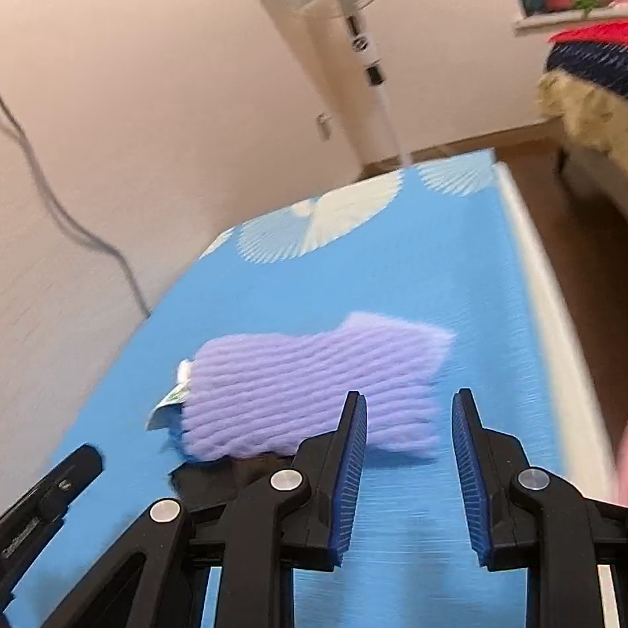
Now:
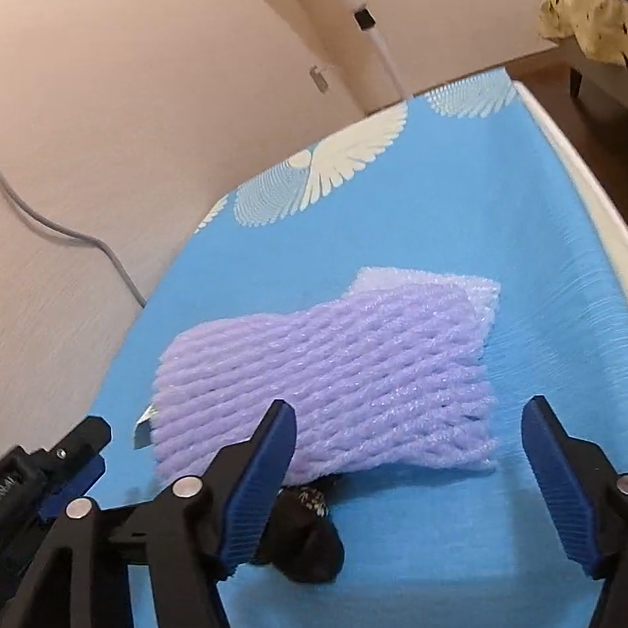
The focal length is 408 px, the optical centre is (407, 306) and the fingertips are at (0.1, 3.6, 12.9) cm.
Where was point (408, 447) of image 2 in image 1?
[375, 434]
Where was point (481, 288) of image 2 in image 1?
[441, 335]
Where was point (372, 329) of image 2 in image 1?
[358, 354]
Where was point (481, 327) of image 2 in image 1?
[437, 360]
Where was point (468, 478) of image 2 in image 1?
[416, 463]
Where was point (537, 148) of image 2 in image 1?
[498, 229]
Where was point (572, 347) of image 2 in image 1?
[500, 379]
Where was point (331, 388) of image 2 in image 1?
[326, 390]
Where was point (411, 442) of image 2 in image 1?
[378, 431]
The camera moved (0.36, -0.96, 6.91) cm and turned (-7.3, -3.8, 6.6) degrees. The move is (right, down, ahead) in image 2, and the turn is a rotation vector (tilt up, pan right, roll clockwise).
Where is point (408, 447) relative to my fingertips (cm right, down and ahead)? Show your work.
In image 1: (375, 434)
Lens distortion: small
Corrected for the turn = (375, 434) rotated by (7.3, 3.8, -6.6) degrees = (414, 380)
Disparity in y = 380 − 447 = -67 px
Pixels from centre = 380 − 306 = 74 px
Depth = (focal length × move down − pixels from centre × move ahead) ÷ disparity = (408 × (-0.96) − 74 × 6.91) ÷ (-67) = (-391.68 − 511.34) ÷ (-67) = -903.02 ÷ (-67) = 13.5 cm
Right of the camera ≈ 0.0 cm
Down from the camera ≈ 4.9 cm
From the fingertips = (right, down, depth) − fingertips = (0.0, 4.9, 13.5) − (0.1, 3.6, 12.9) = (-0.1, 1.3, 0.6) cm
Between the fingers? maybe
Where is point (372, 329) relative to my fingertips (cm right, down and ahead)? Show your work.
In image 1: (358, 354)
Lens distortion: small
Corrected for the turn = (358, 354) rotated by (7.3, 3.8, -6.6) degrees = (388, 305)
Disparity in y = 305 − 329 = -24 px
Pixels from centre = 305 − 306 = -1 px
Depth = (focal length × move down − pixels from centre × move ahead) ÷ disparity = (408 × (-0.96) − (-1) × 6.91) ÷ (-24) = (-391.68 − (-6.91)) ÷ (-24) = -384.77 ÷ (-24) = 16.0 cm
Right of the camera = (x − centre x) × depth ÷ focal length = (372 − 407) × 16.0 ÷ 408 = -1.4 cm
Down from the camera = (y − centre y) × depth ÷ focal length = (329 − 306) × 16.0 ÷ 408 = 0.9 cm
From the fingertips = (right, down, depth) − fingertips = (-1.4, 0.9, 16.0) − (0.1, 3.6, 12.9) = (-1.5, -2.7, 3.1) cm
Between the fingers? no
